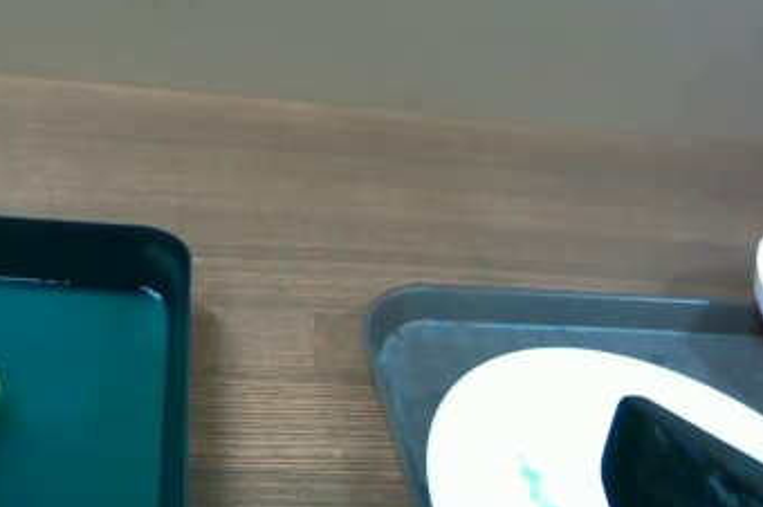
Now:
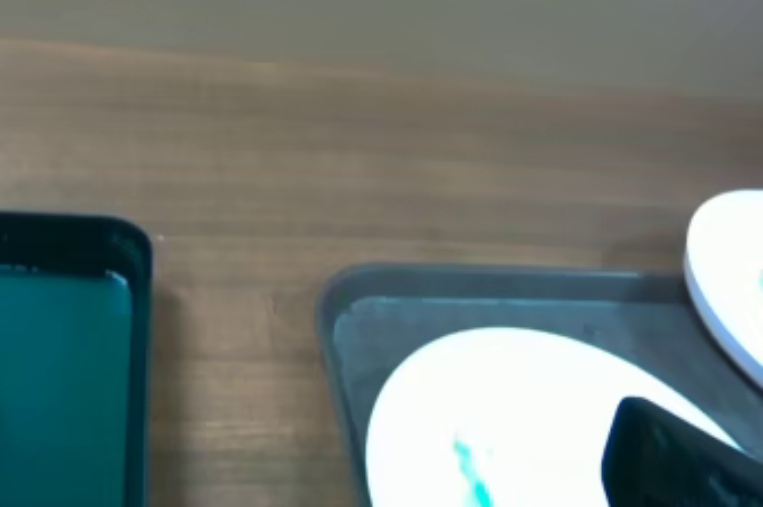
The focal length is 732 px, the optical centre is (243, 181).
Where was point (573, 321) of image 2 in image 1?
[639, 349]
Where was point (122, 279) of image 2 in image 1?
[157, 294]
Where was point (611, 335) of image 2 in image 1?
[682, 363]
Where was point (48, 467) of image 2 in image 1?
[76, 480]
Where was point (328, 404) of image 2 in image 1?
[380, 426]
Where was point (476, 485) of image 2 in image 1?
out of view
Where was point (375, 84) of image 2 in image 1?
[413, 123]
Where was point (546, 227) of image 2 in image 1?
[601, 258]
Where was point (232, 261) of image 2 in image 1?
[271, 282]
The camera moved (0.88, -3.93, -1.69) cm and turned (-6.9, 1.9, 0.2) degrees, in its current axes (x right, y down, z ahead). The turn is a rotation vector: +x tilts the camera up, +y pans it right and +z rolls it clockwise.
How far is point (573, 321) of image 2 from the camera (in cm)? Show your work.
Match in image 1: (639, 349)
Lens distortion: small
Corrected for the turn = (639, 349) rotated by (6.9, -1.9, -0.2) degrees = (601, 255)
Disparity in y = 255 - 321 = -66 px
Pixels from centre = 255 - 181 = 74 px
Depth = (focal length × move down - pixels from centre × move ahead) / disparity = (732 × (-3.93) - 74 × (-1.69)) / (-66) = (-2876.76 - (-125.06)) / (-66) = -2751.7 / (-66) = 41.7 cm
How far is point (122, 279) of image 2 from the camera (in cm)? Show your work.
Match in image 1: (157, 294)
Lens distortion: small
Corrected for the turn = (157, 294) rotated by (6.9, -1.9, -0.2) degrees = (134, 206)
Disparity in y = 206 - 279 = -73 px
Pixels from centre = 206 - 181 = 25 px
Depth = (focal length × move down - pixels from centre × move ahead) / disparity = (732 × (-3.93) - 25 × (-1.69)) / (-73) = (-2876.76 - (-42.25)) / (-73) = -2834.51 / (-73) = 38.8 cm
